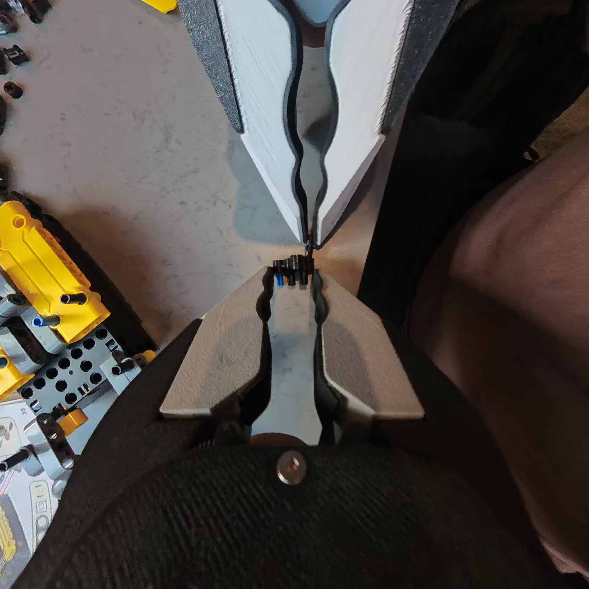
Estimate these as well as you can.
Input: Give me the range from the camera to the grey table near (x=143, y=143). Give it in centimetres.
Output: It's 15.5 cm away.
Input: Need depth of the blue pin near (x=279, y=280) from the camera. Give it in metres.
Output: 0.150 m or so.
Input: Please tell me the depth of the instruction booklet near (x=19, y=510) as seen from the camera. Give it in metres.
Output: It's about 0.146 m away.
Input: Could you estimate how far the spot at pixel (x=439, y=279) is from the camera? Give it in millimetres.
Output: It's roughly 227 mm from the lens.
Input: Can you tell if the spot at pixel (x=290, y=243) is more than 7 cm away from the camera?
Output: Yes.
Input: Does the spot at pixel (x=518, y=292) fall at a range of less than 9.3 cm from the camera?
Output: No.
